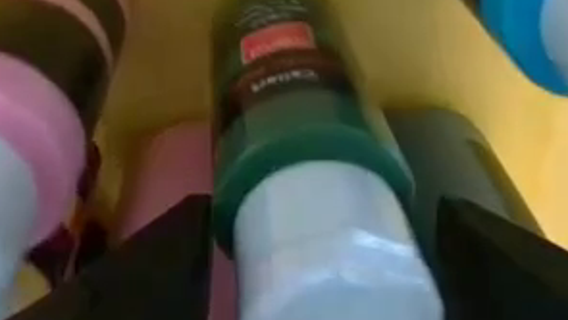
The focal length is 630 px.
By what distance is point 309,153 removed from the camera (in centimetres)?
9.2

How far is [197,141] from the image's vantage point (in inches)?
6.74

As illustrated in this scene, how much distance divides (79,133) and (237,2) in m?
0.059

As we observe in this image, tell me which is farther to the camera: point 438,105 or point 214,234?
point 438,105

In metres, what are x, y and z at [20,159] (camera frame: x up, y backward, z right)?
(0.000, -0.087, -0.037)

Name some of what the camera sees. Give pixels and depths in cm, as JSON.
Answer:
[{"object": "green white-capped paint bottle", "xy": [305, 187], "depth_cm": 8.6}]

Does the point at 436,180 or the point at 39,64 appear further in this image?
the point at 436,180

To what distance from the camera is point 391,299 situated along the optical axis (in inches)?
3.07

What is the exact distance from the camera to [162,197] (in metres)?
0.156

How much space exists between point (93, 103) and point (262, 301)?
5.5 cm

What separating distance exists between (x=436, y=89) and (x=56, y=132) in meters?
0.115

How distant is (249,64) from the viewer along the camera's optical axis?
0.114 m

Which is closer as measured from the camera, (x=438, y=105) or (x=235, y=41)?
(x=235, y=41)

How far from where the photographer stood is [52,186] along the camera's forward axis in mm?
93

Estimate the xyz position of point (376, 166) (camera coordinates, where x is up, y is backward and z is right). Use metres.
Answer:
(-0.001, -0.093, 0.014)

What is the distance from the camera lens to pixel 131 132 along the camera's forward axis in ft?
0.591

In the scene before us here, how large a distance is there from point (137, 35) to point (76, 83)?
0.198 feet

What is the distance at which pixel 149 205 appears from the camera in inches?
6.16
